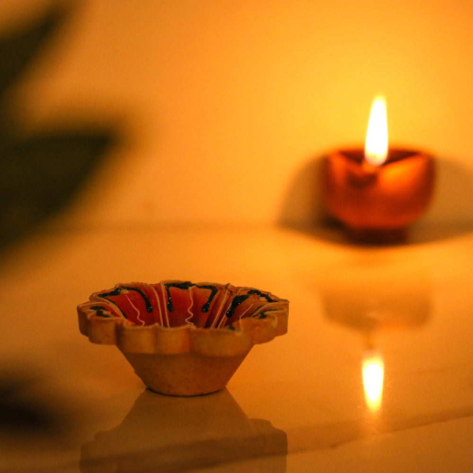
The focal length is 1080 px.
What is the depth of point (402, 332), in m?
0.46
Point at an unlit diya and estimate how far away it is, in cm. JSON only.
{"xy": [183, 330], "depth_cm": 36.3}
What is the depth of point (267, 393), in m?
0.40
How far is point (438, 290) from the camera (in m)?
0.53
